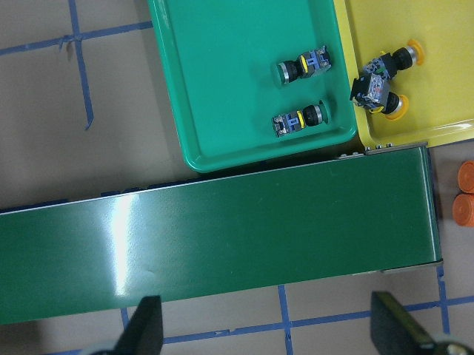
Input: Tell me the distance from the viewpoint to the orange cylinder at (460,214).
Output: approx. 48.9 centimeters
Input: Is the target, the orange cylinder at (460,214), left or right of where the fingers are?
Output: right
